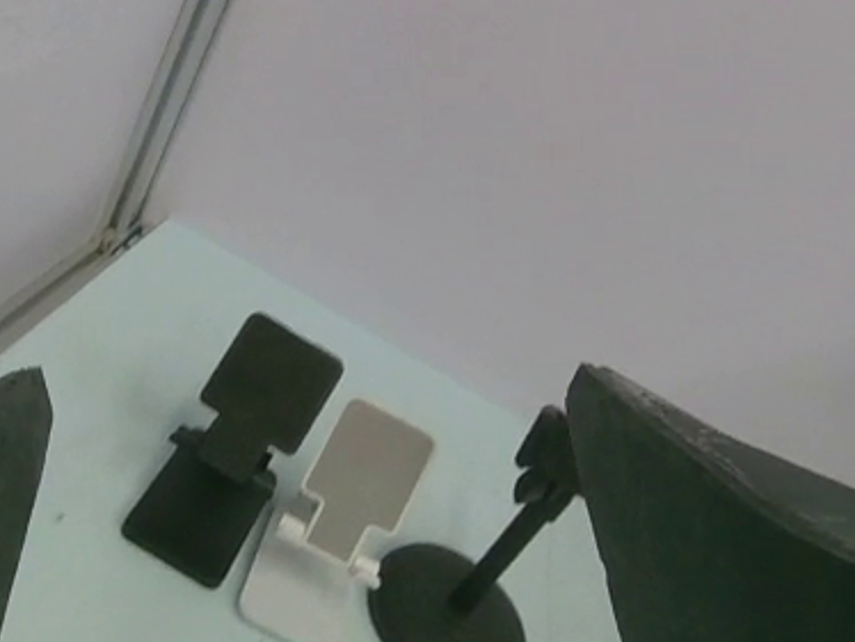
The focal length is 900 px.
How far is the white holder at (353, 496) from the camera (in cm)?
52.8
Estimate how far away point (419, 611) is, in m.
0.570
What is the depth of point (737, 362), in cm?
77.0
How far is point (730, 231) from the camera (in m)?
0.728
